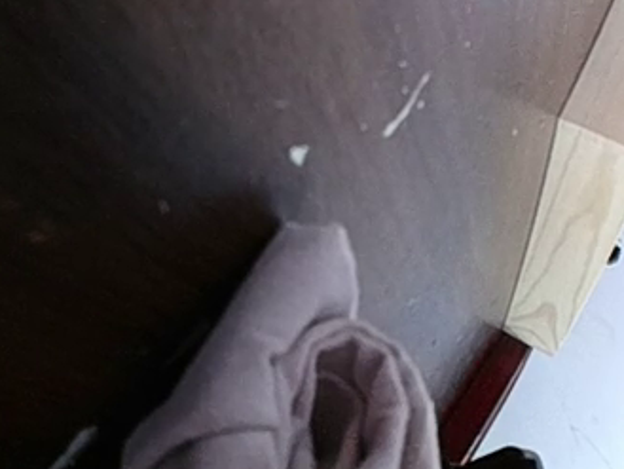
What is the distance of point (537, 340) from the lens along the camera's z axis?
483mm

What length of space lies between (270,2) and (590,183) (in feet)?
0.911

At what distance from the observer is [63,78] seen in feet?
0.155

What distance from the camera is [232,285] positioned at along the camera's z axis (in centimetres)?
8.7

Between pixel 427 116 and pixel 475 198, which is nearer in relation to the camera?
pixel 427 116

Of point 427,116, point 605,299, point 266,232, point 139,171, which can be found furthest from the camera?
point 605,299

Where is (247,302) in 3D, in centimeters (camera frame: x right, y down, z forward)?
(-0.8, 0.9, 8.0)

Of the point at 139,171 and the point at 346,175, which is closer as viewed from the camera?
the point at 139,171

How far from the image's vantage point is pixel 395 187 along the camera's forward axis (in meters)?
0.125

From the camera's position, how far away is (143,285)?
0.069m

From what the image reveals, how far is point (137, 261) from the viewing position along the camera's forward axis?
0.218ft

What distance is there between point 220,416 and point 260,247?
2.8 centimetres

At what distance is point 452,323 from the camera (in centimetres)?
26.7

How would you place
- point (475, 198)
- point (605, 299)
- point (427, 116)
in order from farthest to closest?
point (605, 299) → point (475, 198) → point (427, 116)

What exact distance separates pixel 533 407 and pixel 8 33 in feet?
2.862

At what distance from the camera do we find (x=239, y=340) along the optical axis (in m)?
0.075

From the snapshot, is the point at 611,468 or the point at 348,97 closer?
the point at 348,97

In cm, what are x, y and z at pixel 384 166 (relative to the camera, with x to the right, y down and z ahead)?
(1.3, -1.2, 11.5)

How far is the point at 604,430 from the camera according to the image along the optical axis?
774mm

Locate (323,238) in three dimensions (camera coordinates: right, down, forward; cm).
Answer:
(0.2, 0.1, 8.8)

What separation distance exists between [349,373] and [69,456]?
0.123ft

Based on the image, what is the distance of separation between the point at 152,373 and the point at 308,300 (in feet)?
0.073

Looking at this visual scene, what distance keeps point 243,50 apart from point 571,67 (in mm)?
242
